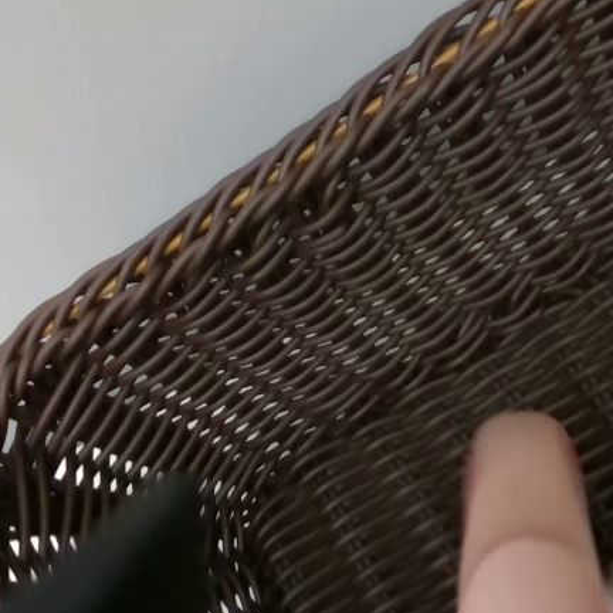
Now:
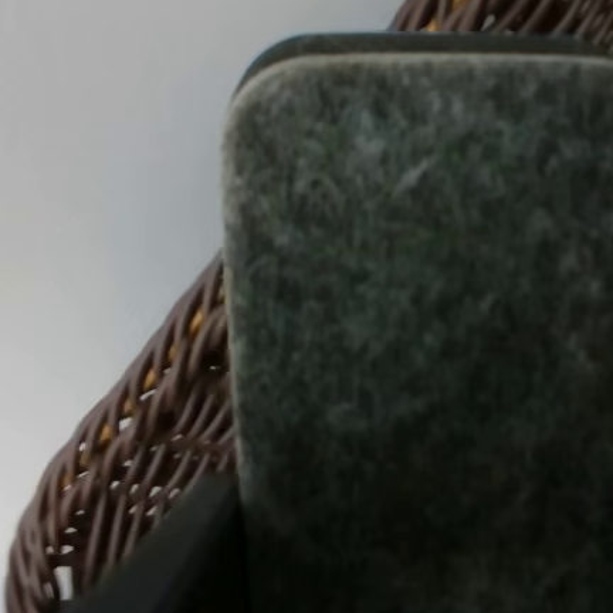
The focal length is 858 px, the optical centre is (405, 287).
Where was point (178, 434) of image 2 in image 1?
[173, 313]
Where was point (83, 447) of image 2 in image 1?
[79, 300]
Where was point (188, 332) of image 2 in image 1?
[229, 208]
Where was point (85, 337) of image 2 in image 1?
[84, 218]
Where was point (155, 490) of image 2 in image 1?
[126, 369]
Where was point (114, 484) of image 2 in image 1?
[93, 348]
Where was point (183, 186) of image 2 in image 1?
[239, 95]
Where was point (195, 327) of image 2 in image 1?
[238, 204]
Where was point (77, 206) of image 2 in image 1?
[140, 78]
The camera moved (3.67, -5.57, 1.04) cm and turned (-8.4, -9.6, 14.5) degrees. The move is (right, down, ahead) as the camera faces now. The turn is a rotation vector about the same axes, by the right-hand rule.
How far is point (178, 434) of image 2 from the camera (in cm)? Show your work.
Match in image 1: (173, 313)
Lens distortion: small
With the camera's turn undone = (173, 313) rotated by (8.4, 9.6, -14.5) degrees = (318, 227)
Parallax in y = 227 - 434 = -207 px
Pixels from centre = 227 - 287 = -60 px
Depth = (focal length * move down - pixels from centre * move ahead) / parallax = (858 * (-5.57) - (-60) * 1.04) / (-207) = (-4779.06 - (-62.4)) / (-207) = -4716.66 / (-207) = 22.8 cm
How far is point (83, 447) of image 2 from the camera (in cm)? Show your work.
Match in image 1: (79, 300)
Lens distortion: small
With the camera's turn undone = (79, 300) rotated by (8.4, 9.6, -14.5) degrees = (231, 237)
Parallax in y = 237 - 447 = -210 px
Pixels from centre = 237 - 287 = -50 px
Depth = (focal length * move down - pixels from centre * move ahead) / parallax = (858 * (-5.57) - (-50) * 1.04) / (-210) = (-4779.06 - (-52)) / (-210) = -4727.06 / (-210) = 22.5 cm
